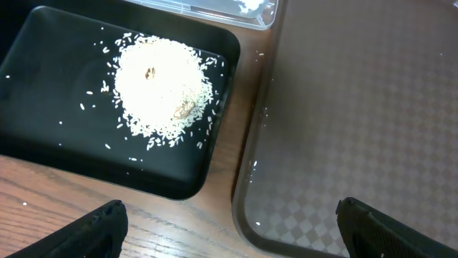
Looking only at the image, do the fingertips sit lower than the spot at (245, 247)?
No.
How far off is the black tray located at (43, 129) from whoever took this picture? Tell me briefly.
25 cm or so.
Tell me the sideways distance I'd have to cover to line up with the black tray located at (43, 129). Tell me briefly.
Something like 20 cm left.
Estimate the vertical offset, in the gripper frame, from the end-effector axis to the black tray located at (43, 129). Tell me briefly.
It's 4 cm down in the gripper's frame.
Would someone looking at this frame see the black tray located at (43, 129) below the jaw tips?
No.
